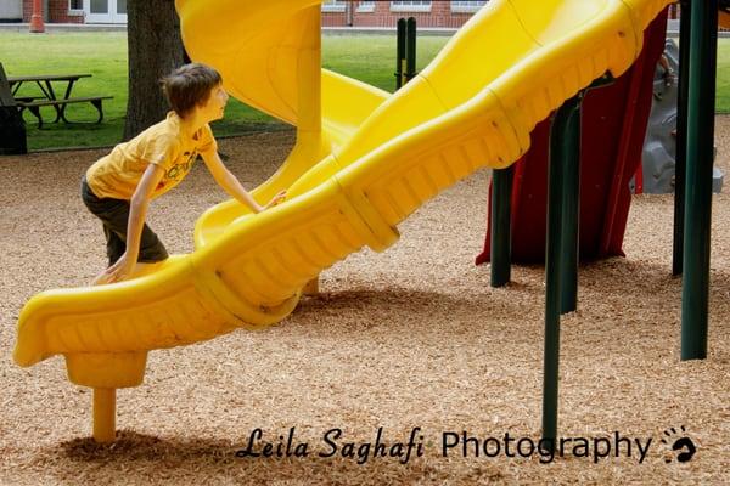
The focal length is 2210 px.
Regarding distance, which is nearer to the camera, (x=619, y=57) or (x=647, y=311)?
(x=619, y=57)

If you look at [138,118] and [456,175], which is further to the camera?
[138,118]

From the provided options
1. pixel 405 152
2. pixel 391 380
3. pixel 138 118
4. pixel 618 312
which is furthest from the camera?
pixel 138 118

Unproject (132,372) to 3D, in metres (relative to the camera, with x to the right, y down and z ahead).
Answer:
(-0.73, 0.41, 6.97)

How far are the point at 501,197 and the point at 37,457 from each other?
488cm

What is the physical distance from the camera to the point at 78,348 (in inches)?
272

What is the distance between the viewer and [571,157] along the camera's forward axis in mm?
9480

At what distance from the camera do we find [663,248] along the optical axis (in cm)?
1341

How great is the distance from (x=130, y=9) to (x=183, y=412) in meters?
13.8

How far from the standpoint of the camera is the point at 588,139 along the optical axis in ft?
40.0

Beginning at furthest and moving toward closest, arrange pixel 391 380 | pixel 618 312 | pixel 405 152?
1. pixel 618 312
2. pixel 391 380
3. pixel 405 152

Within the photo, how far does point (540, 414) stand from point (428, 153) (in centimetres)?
175

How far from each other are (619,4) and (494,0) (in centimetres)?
261

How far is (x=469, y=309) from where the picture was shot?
10721mm

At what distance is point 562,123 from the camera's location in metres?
6.57

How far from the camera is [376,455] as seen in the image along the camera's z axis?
6937 millimetres

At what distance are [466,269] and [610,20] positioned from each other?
632 centimetres

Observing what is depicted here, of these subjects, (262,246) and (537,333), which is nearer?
(262,246)

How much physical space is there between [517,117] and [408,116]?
2.93m

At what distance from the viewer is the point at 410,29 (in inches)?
912

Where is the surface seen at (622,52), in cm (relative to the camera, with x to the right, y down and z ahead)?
(73, -54, 630)

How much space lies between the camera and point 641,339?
9526mm

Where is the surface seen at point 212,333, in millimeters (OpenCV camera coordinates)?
(-469, 278, 6794)
